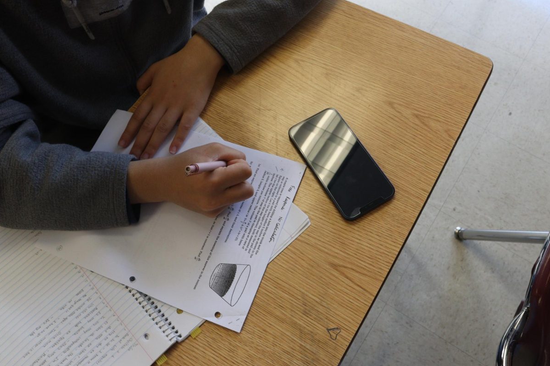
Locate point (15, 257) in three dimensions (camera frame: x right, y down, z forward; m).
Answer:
(-0.37, 0.11, 0.56)

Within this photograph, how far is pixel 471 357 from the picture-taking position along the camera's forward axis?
111 centimetres

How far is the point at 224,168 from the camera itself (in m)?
0.56

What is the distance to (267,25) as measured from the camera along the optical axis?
67cm

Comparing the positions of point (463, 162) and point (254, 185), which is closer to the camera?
point (254, 185)

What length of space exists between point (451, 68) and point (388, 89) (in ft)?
0.38

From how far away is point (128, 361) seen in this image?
50 centimetres

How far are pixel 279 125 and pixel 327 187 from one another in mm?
131

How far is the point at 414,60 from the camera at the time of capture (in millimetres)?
668

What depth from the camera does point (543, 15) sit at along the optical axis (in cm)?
160

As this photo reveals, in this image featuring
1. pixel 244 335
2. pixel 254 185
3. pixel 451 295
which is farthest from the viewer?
pixel 451 295

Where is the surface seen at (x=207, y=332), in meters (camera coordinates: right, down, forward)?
(-0.09, 0.20, 0.52)

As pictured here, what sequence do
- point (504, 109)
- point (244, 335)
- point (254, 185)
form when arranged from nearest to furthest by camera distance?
point (244, 335) → point (254, 185) → point (504, 109)

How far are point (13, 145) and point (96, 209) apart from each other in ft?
0.49

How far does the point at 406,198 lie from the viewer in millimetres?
578

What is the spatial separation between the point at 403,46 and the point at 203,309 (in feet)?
1.77

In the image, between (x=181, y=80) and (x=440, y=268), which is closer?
(x=181, y=80)

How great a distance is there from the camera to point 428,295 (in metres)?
1.18

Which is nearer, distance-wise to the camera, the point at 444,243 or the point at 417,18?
the point at 444,243

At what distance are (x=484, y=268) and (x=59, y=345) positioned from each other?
116 centimetres

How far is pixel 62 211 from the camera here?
56 cm

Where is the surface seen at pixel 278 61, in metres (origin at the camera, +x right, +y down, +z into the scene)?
(0.01, -0.21, 0.69)

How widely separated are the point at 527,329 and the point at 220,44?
0.62 metres
